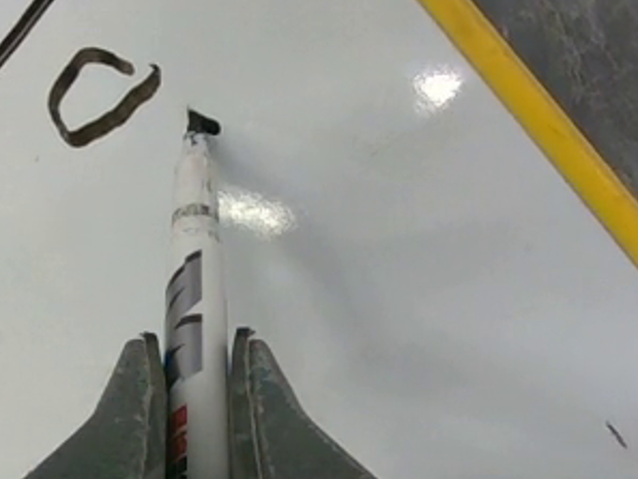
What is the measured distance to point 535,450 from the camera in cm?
18.5

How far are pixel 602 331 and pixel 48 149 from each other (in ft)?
0.389

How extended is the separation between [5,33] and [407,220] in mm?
93

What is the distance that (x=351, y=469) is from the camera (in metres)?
0.091

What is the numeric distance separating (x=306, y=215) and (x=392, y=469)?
0.058 meters

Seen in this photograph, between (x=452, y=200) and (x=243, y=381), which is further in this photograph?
(x=452, y=200)

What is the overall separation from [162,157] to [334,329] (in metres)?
0.050

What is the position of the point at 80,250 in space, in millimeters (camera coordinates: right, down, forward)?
(-54, 2, 206)

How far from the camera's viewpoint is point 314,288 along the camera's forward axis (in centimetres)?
18.9

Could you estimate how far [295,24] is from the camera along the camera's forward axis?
0.559 ft

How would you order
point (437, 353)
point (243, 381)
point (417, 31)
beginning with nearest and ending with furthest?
point (243, 381)
point (417, 31)
point (437, 353)

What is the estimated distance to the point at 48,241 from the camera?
0.208 m

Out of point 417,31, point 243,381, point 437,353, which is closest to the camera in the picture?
point 243,381

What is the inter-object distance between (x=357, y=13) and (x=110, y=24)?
5.2 centimetres

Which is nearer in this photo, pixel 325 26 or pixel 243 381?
pixel 243 381

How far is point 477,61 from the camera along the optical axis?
0.161 m

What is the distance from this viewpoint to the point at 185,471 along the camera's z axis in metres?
0.094

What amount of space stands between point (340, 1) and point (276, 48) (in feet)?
0.051

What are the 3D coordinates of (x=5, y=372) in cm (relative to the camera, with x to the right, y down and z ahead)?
(-8.0, 3.4, 22.8)

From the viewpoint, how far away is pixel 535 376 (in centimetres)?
17.9

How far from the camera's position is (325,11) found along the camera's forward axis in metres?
0.168

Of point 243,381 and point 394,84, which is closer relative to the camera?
point 243,381

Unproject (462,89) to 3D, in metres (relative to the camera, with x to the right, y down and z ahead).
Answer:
(0.024, -0.026, 0.164)
